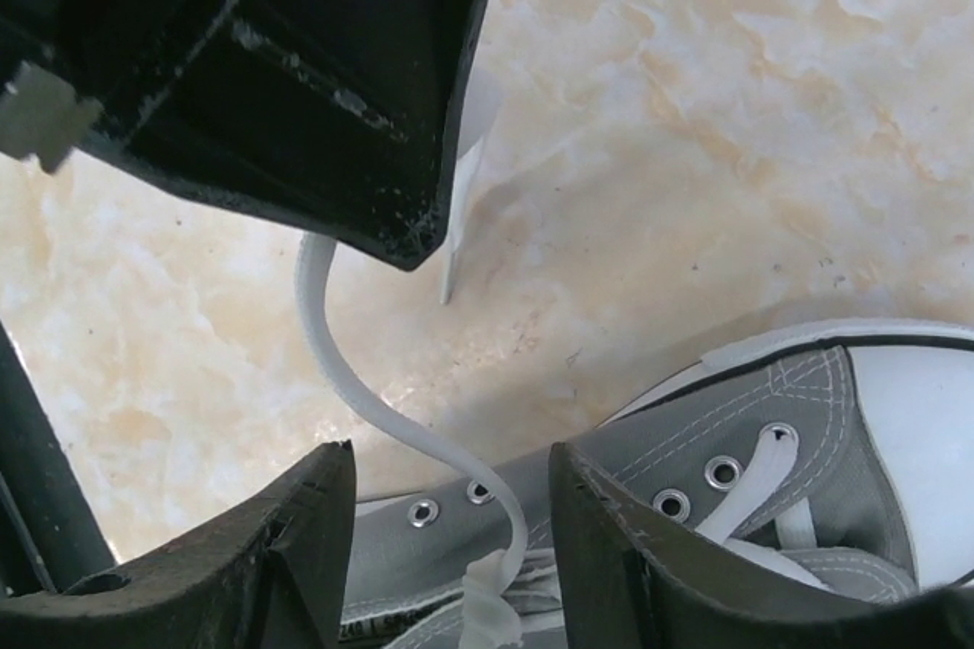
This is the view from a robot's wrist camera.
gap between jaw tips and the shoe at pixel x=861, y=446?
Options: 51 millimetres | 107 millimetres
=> 107 millimetres
